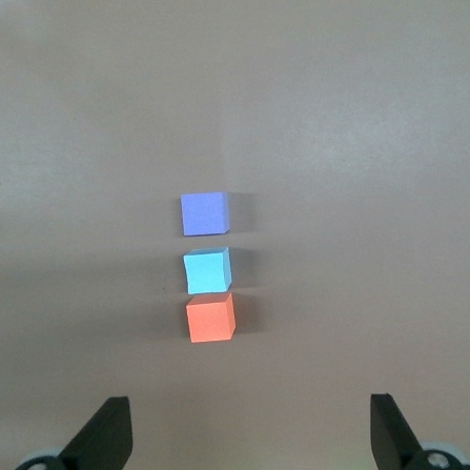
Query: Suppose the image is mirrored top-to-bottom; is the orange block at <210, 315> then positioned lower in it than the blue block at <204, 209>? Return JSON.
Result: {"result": "no"}
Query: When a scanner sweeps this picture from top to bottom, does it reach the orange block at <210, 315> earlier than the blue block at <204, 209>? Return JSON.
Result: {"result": "no"}
